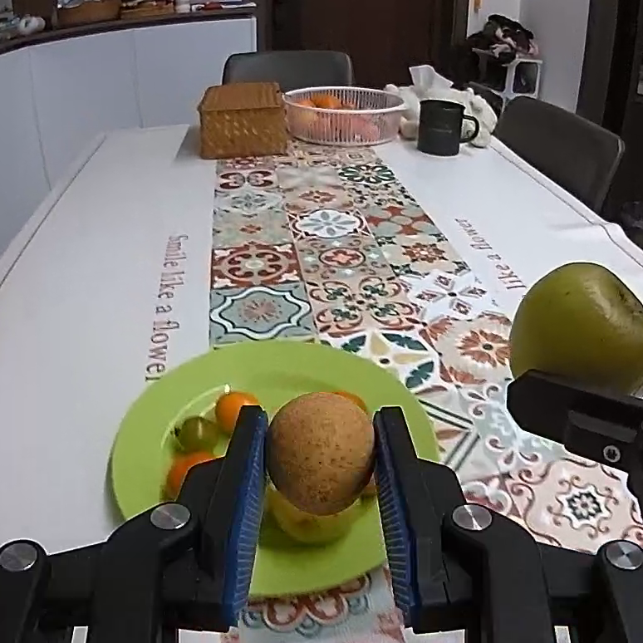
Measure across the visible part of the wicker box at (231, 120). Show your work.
Actual span ≈ 14.9 cm
Edge pixels: (200, 123), (284, 117)
Span in the image = sqrt((284 - 200)^2 + (123 - 117)^2) = 84 px
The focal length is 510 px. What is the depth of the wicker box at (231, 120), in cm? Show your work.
Depth = focal length * actual span / span in the image = 510 * 14.9 / 84 = 90.5 cm
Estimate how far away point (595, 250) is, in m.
0.622
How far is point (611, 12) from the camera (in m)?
1.487
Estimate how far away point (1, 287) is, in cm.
52.8
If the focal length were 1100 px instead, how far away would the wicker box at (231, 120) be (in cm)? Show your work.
Depth = focal length * actual span / span in the image = 1100 * 14.9 / 84 = 195.1 cm
